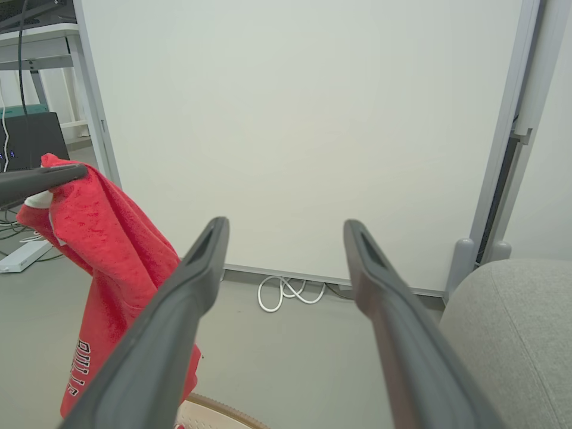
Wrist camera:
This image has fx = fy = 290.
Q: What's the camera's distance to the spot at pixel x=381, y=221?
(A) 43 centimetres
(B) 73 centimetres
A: (B)
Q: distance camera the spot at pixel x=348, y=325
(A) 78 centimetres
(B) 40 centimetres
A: (A)
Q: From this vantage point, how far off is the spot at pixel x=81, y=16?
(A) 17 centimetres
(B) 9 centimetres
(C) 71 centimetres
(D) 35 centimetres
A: (C)
